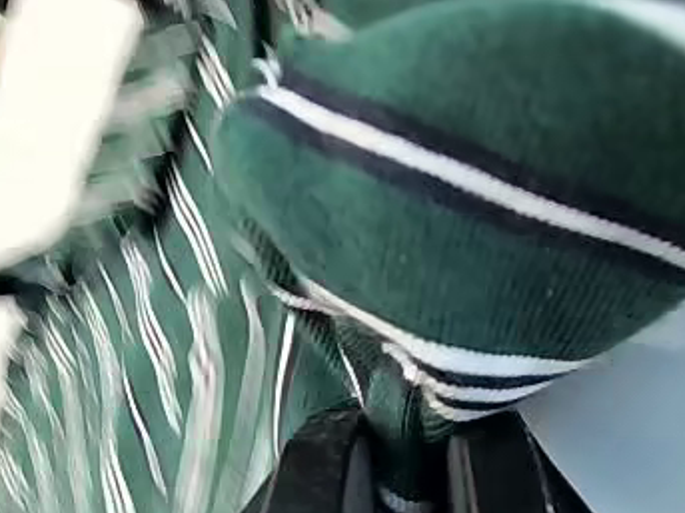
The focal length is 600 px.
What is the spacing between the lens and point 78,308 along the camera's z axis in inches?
10.98

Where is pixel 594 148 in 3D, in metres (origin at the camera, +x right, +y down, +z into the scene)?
(0.023, -0.010, 0.058)

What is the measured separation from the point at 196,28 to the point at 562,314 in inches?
7.80

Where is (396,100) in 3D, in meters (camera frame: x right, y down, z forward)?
(0.006, -0.015, 0.064)

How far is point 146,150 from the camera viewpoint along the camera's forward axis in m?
0.241

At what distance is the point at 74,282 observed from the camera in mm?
290

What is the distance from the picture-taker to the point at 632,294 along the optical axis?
63 millimetres

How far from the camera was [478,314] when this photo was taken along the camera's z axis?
0.064m

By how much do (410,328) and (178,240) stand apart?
15.6cm

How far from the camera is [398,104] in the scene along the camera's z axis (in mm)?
64

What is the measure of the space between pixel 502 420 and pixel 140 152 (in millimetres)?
211

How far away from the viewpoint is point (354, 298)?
2.79 inches

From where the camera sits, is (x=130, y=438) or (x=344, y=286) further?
(x=130, y=438)

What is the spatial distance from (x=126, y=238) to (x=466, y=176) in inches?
8.38

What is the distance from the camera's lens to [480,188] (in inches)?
2.37

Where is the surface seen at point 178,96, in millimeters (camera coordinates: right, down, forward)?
(-57, -54, 229)

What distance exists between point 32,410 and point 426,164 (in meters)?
0.307

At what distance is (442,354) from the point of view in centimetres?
6.6

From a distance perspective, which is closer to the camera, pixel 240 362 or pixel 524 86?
pixel 524 86

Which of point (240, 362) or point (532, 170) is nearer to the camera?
point (532, 170)
